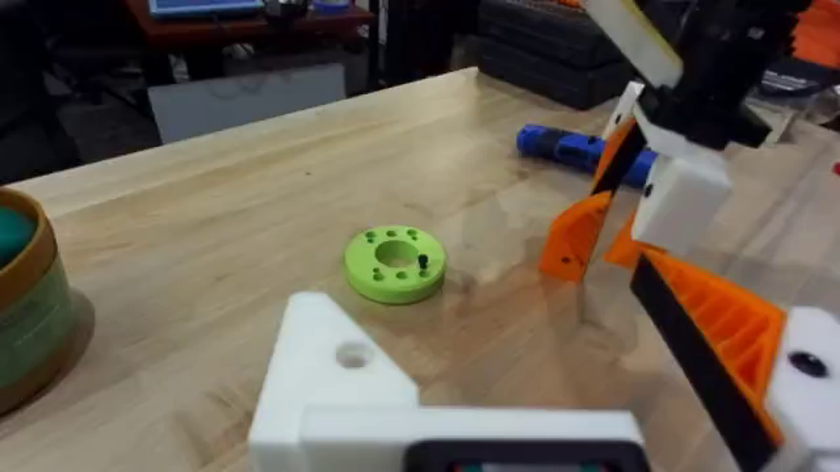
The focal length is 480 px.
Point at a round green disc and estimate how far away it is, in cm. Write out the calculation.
Location: (395, 275)
Edges: (345, 264), (445, 264)
Size in pixels = 445 - 345 = 100 px
Actual size ≈ 8.6 cm
Distance = focal length · actual size / size in pixels = 480 · 8.6 / 100 = 41.3 cm
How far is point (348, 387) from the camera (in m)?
0.100
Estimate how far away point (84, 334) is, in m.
0.352
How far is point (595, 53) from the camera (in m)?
0.726
